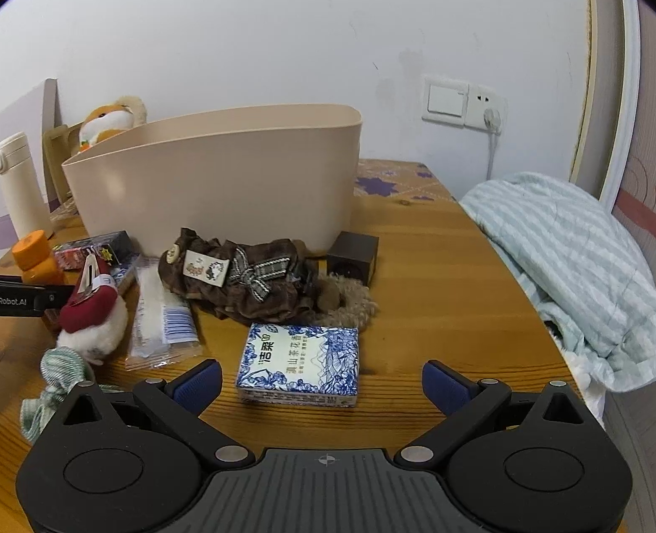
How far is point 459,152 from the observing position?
55.9cm

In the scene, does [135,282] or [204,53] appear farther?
[204,53]

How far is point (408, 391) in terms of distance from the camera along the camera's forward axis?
170 millimetres

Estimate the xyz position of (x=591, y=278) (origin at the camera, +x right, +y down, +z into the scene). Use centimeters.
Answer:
(29.7, 0.7, 26.2)

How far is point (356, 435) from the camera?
0.147 metres

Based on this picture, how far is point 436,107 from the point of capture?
0.509 metres

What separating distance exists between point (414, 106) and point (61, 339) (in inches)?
23.76

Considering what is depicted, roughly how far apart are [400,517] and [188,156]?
237 mm

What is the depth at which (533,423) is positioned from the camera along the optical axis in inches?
2.25

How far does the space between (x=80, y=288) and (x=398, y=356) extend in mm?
231

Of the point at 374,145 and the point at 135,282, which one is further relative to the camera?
the point at 374,145

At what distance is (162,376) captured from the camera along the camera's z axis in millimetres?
169

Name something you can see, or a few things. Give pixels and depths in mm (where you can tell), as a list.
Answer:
- clear packet [159, 314]
- green cloth scrunchie [55, 386]
- small black cube [353, 257]: 227 mm
- red-and-white plush [92, 318]: 156 mm
- striped blue blanket [571, 264]: 290 mm
- blue-and-white box [298, 365]: 159 mm

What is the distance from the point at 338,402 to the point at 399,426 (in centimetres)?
3.7

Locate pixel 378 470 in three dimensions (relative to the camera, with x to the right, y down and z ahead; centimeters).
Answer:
(1.0, 3.8, 5.0)

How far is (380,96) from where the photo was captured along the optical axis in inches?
19.89

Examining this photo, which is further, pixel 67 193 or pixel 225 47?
pixel 67 193

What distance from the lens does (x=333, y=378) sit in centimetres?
15.4
